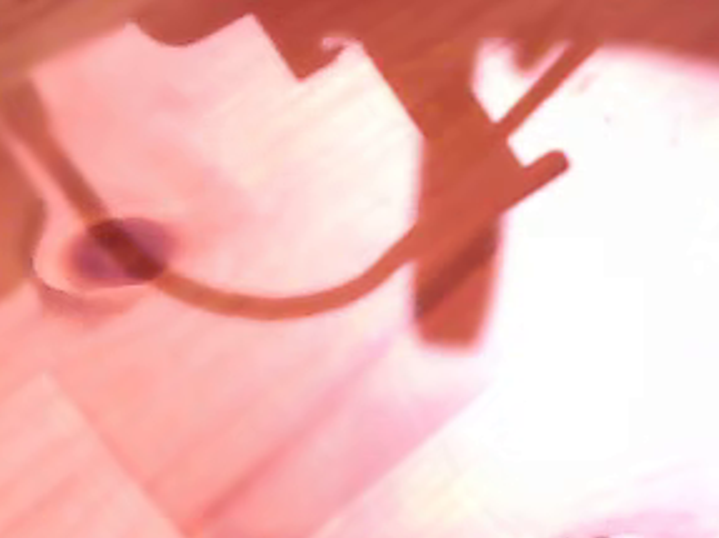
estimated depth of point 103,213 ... 192 millimetres
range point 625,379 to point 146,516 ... 80 millimetres
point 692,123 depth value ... 196 millimetres
